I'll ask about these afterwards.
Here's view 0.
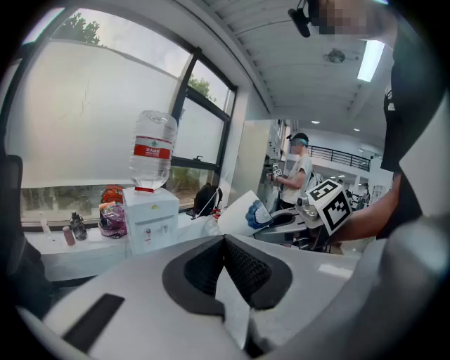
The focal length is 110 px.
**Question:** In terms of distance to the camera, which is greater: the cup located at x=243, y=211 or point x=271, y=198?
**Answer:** point x=271, y=198

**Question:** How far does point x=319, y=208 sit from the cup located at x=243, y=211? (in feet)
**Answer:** around 0.5 ft

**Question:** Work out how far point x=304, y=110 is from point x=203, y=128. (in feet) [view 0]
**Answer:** around 8.0 ft

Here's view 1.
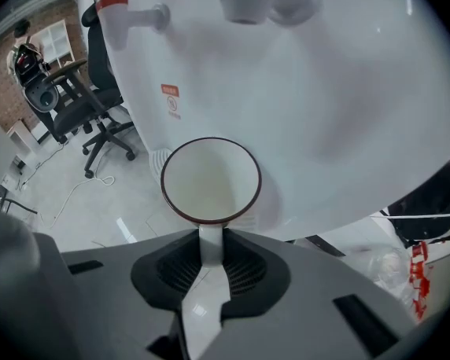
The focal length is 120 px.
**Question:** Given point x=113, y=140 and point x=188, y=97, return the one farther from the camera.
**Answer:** point x=113, y=140

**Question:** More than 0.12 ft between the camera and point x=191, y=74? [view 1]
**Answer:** yes

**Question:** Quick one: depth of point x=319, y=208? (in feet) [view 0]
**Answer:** around 0.5 ft

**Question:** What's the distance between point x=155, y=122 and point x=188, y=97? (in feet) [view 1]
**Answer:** around 0.3 ft

